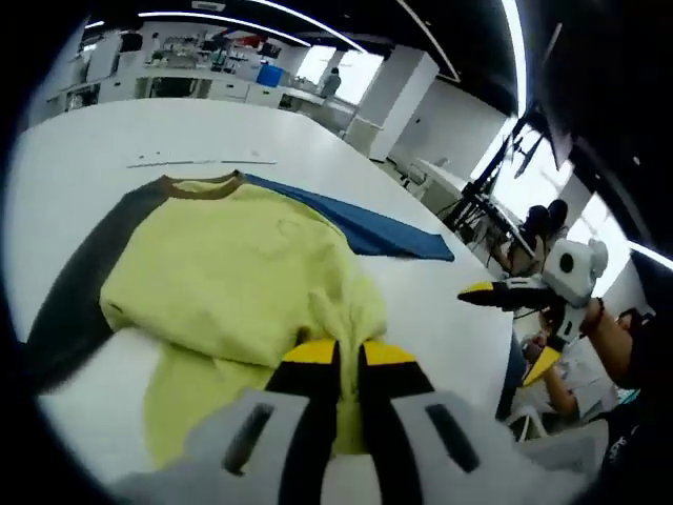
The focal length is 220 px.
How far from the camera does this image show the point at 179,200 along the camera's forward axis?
210 mm

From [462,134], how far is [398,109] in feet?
5.146

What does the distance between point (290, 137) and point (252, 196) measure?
0.401 m

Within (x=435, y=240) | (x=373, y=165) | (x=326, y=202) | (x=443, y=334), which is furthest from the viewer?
(x=373, y=165)

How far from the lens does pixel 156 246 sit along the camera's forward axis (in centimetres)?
15.3

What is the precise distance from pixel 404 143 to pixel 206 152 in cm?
530.6

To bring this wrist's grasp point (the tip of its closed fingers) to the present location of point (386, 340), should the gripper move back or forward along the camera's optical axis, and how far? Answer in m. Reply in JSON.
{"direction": "forward", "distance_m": 0.096}

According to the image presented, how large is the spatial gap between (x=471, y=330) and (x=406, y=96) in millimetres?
4541

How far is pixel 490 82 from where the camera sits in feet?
9.135

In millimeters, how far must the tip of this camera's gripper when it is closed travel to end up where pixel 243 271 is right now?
118

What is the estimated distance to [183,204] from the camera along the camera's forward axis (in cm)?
20.9

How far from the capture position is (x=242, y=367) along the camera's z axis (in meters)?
0.130

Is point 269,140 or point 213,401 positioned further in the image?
point 269,140

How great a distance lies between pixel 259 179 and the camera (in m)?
0.333

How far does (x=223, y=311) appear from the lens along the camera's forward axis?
0.478 feet

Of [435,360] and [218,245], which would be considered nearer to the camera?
[218,245]

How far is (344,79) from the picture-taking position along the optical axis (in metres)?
4.623

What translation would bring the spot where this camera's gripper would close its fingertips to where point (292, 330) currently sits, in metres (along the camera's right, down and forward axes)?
(-0.040, 0.017, 0.042)

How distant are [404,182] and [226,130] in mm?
3026

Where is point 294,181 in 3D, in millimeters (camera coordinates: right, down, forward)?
(-93, -120, 387)

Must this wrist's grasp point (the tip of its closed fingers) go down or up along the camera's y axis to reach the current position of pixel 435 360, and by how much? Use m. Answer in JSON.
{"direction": "down", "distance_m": 0.086}

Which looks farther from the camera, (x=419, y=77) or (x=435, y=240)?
(x=419, y=77)

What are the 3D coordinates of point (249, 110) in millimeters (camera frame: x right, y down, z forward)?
(-362, -514, 666)

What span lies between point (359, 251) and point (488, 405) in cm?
29.8

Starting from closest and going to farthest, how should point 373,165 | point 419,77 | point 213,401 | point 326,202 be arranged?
point 213,401, point 326,202, point 373,165, point 419,77

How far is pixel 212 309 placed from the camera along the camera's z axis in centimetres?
14.1

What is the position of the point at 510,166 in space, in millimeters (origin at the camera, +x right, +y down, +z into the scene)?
(581, -283, 584)
